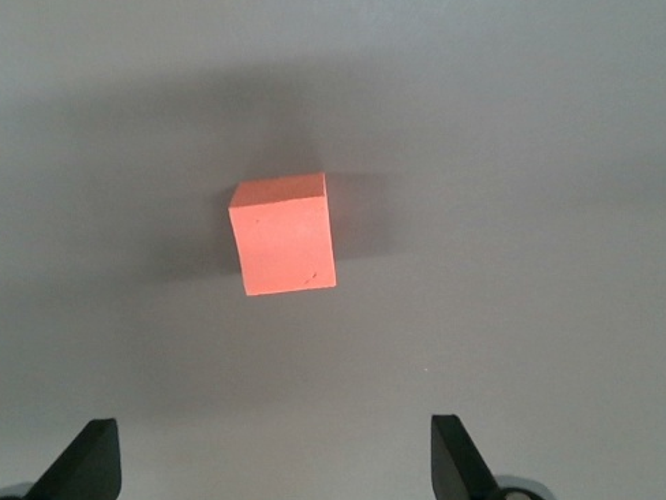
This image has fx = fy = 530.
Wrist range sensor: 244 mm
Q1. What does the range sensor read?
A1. 244 mm

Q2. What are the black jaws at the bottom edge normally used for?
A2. They are normally used for gripping and holding objects.

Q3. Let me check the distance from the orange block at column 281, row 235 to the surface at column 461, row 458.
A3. roughly 22.0 centimetres

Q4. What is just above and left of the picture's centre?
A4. An orange-red block

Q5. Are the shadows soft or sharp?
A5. Mostly soft

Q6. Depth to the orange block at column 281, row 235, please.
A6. Looks like 32.9 centimetres.

